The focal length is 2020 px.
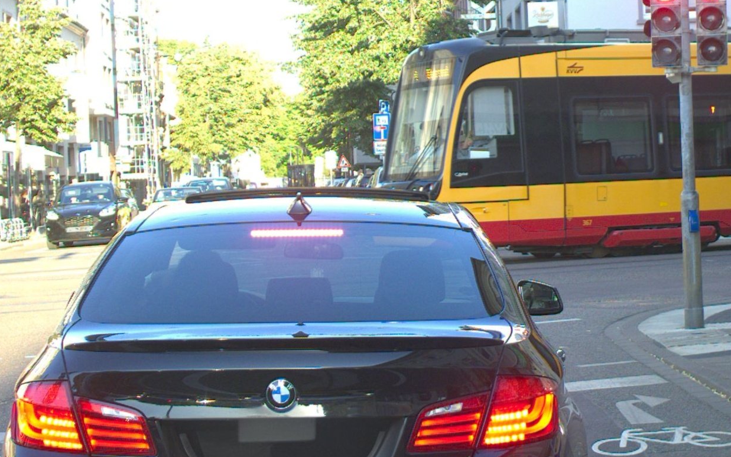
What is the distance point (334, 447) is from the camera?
5.59 m

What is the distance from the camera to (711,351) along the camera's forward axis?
1588cm

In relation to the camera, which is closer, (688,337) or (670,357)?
(670,357)

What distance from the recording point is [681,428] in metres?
11.6

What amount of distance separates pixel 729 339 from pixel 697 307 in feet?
13.0

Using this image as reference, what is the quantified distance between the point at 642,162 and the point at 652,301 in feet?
31.2

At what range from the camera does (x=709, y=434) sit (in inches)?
442

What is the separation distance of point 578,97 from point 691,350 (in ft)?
48.8

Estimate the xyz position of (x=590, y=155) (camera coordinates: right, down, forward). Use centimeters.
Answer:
(338, -109, 3041)

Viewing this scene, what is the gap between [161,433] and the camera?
5.62 metres

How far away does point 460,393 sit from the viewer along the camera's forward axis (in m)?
5.64

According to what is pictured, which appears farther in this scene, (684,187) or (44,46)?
(44,46)

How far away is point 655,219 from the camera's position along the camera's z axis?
31.0 m

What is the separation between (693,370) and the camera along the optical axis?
48.5ft

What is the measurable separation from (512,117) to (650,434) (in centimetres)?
2165

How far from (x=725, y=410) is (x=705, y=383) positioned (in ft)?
5.34

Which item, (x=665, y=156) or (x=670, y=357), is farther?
(x=665, y=156)

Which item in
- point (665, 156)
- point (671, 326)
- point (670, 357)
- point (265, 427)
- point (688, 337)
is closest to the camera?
point (265, 427)

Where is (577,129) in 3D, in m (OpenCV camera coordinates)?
(3.20, -1.48, 30.50)

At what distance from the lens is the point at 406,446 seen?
5694 millimetres

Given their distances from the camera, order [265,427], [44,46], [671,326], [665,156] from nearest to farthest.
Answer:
1. [265,427]
2. [671,326]
3. [665,156]
4. [44,46]

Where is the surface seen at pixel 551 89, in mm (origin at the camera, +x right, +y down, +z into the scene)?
(2806, -2080, 30487)

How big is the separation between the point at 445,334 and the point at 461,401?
189 mm
